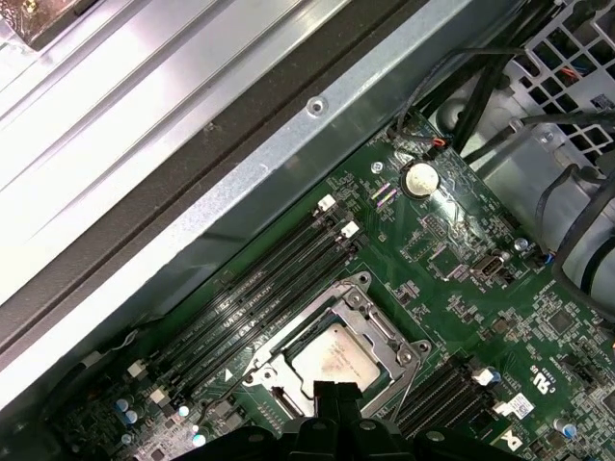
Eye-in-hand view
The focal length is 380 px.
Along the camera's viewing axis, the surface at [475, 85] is 10.0 inches out.
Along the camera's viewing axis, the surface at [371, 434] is 4.1 inches out.
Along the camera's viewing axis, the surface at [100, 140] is 10.3 inches out.
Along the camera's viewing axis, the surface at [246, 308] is 9.2 inches out.
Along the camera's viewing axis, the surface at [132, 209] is 3.5 inches out.
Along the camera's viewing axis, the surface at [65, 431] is 9.1 inches out.
